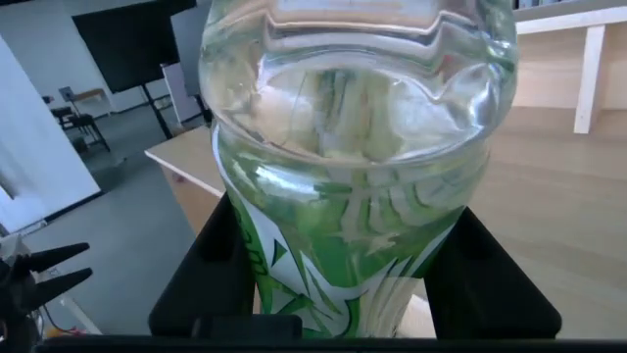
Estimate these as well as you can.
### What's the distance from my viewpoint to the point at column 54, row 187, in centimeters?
Roughly 284.0 centimeters from the viewpoint.

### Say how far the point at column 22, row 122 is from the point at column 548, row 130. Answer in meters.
3.544 meters

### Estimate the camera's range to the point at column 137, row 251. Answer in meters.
I'd estimate 2.109 meters.

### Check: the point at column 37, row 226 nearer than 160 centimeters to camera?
No.

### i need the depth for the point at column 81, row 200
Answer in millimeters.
Maybe 3002 millimeters.

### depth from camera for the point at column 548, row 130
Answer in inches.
It's about 20.8 inches away.

